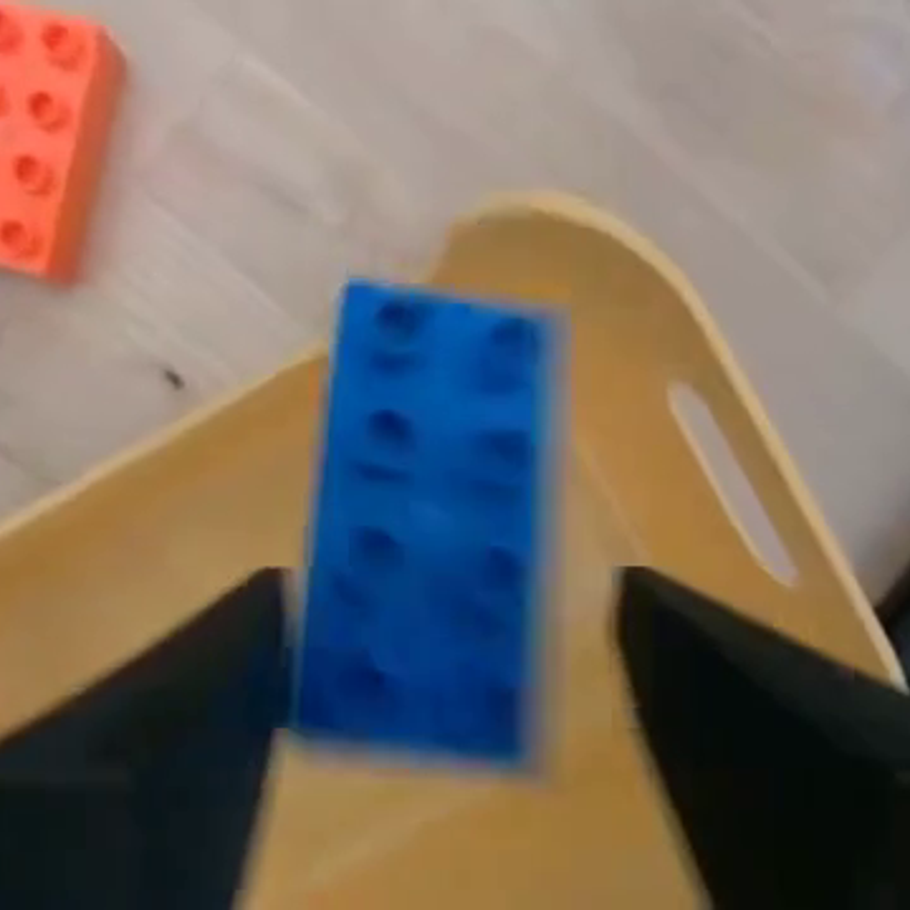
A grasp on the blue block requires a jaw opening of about 3 centimeters.
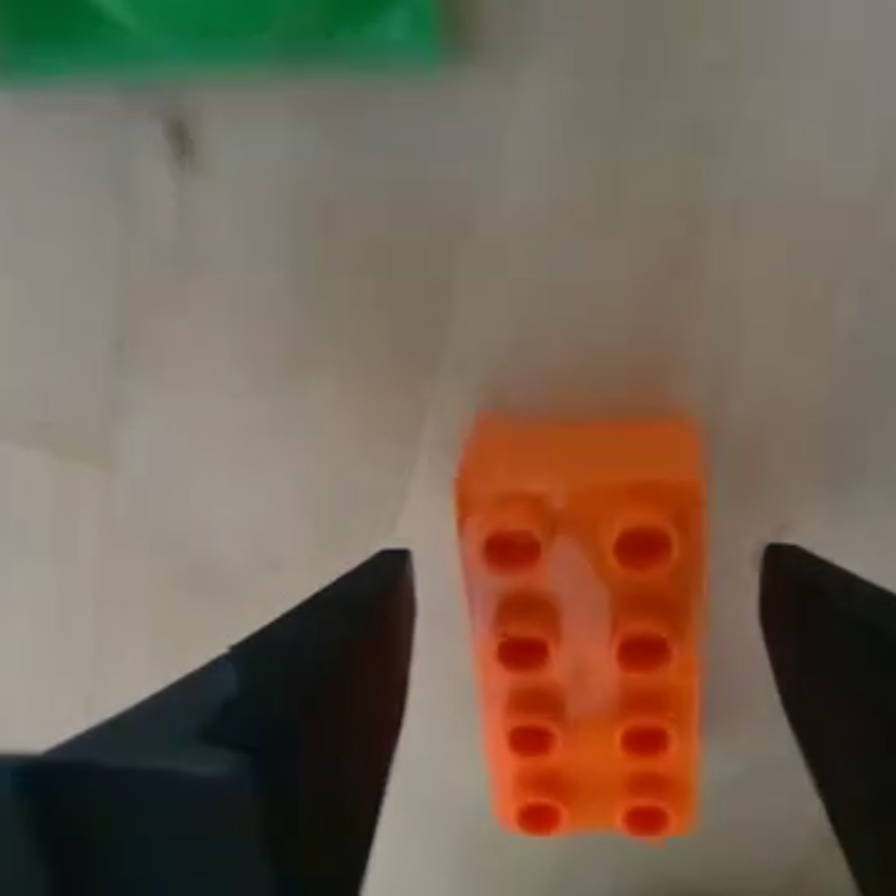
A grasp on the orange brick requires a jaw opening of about 3 centimeters.
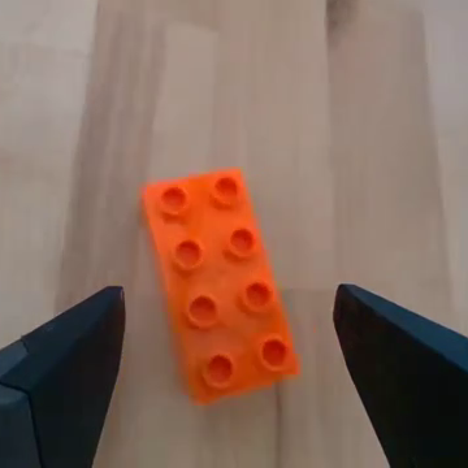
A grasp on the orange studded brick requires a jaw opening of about 3 centimeters.
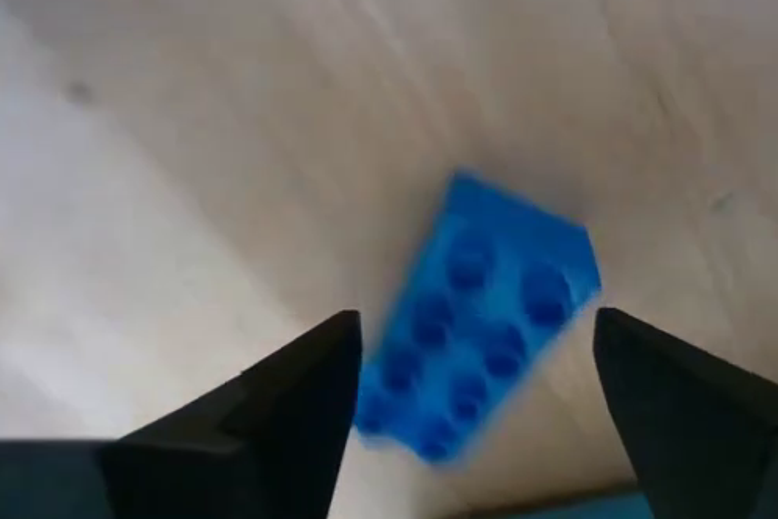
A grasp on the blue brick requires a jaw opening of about 3 centimeters.
